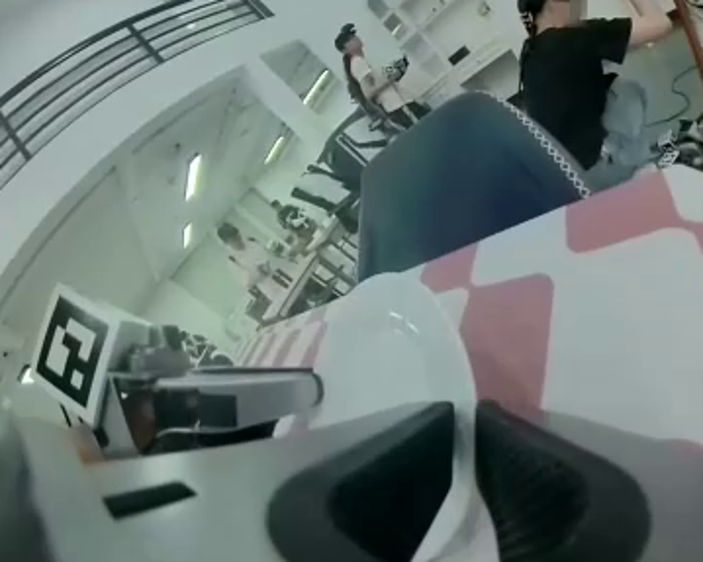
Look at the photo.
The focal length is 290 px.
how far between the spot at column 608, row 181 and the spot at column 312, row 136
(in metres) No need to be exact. I'd say 3.06 m.
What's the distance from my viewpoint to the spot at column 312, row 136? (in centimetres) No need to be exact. 318 cm.
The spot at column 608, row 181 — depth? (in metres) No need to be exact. It's roughly 0.72 m from the lens.
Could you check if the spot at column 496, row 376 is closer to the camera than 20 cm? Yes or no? Yes
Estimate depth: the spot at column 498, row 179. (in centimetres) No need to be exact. 30 cm or so.
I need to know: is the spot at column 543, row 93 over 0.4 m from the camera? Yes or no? Yes
